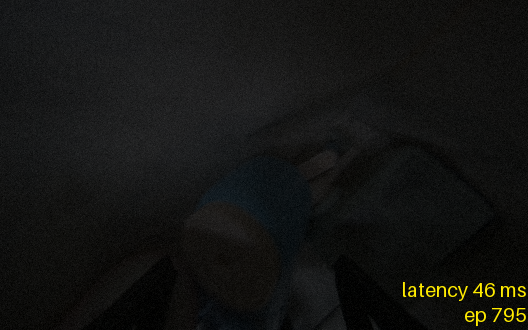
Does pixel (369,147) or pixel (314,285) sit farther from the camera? Pixel (314,285)
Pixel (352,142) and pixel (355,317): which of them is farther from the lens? Pixel (352,142)
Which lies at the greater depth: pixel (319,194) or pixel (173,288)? Pixel (319,194)
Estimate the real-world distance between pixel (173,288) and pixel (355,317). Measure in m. 0.087 m
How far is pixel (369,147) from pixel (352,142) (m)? 0.011 m
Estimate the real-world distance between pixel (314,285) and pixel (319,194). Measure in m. 0.080 m
